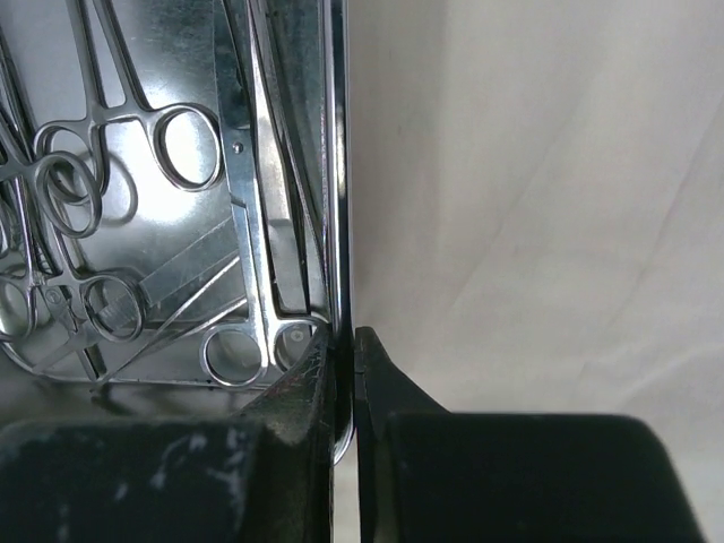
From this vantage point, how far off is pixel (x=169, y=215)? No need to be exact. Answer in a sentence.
In camera coordinates, pixel (x=169, y=215) has a depth of 16 cm.
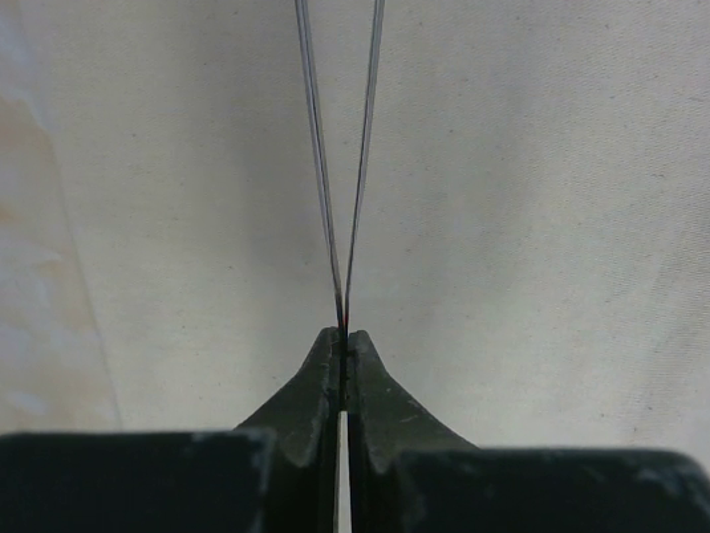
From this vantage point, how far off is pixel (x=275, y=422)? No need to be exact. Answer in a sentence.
In camera coordinates, pixel (x=275, y=422) has a depth of 8 cm.
